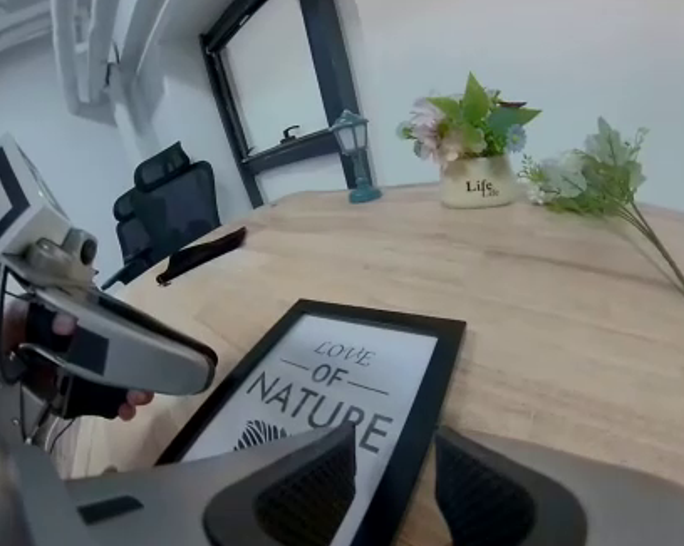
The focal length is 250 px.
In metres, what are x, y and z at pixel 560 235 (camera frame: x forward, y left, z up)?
(0.228, -0.251, 0.052)

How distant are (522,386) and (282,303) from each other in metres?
0.229

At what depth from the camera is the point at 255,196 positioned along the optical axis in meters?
1.661

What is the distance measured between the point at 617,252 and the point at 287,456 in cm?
33.4

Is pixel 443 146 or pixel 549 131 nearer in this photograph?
pixel 443 146

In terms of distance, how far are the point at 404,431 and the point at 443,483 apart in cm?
3.3

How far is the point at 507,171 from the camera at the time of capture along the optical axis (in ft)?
1.037

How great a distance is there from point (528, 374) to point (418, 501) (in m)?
0.096

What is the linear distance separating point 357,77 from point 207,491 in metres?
1.146

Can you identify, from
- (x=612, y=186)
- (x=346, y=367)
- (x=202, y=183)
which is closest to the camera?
(x=346, y=367)

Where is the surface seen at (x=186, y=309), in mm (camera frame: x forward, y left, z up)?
(338, 220, -46)

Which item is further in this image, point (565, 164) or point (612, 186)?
point (565, 164)

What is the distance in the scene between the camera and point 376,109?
88.7cm

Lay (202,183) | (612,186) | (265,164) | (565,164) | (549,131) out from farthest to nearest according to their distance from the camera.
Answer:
(265,164), (202,183), (549,131), (565,164), (612,186)

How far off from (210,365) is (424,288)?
0.580 ft

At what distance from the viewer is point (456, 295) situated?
0.197 meters

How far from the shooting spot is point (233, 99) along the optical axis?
1.375 metres

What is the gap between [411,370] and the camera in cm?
14.0

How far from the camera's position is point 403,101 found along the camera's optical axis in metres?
0.800

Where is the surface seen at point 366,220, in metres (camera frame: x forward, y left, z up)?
(0.428, -0.040, 0.090)

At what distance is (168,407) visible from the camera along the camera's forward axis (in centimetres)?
18.3

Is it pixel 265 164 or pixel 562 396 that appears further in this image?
pixel 265 164

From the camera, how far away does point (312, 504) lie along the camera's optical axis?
0.195 feet
